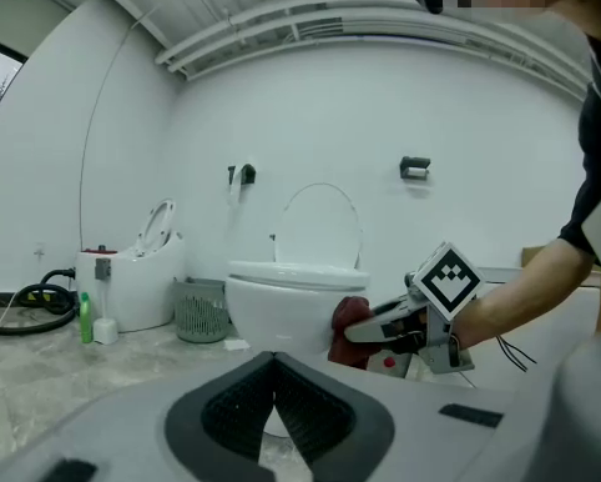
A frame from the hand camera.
Q: Determine the distance from pixel (x=286, y=162) to pixel (x=261, y=96).
a: 0.8 m
b: 0.4 m
A: a: 0.8 m
Q: Determine the distance from pixel (x=272, y=246) to pixel (x=142, y=152).
a: 1.6 m
b: 2.9 m
A: a: 1.6 m
Q: Determine the distance from pixel (x=404, y=111) to pixel (x=206, y=277).
a: 1.0 m
b: 1.9 m
A: b: 1.9 m
Q: Do you think pixel (x=433, y=169) or pixel (x=142, y=152) is closer to the camera?
a: pixel (x=142, y=152)
b: pixel (x=433, y=169)
A: b: pixel (x=433, y=169)
